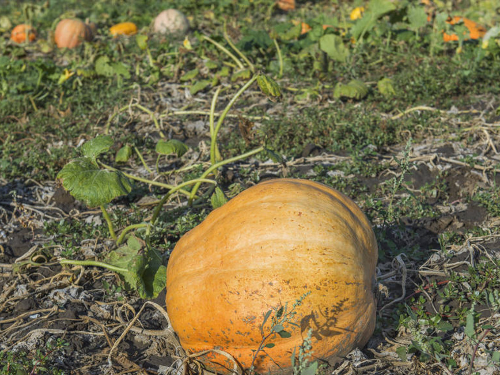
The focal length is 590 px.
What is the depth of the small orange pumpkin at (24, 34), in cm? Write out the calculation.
Endpoints: (10, 33), (36, 33)
Real size ≈ 37.6 cm
Size in the image = 36 - 10 = 26 px
Distance = focal length · real size / size in the image = 590 · 37.6 / 26 = 853.2 cm
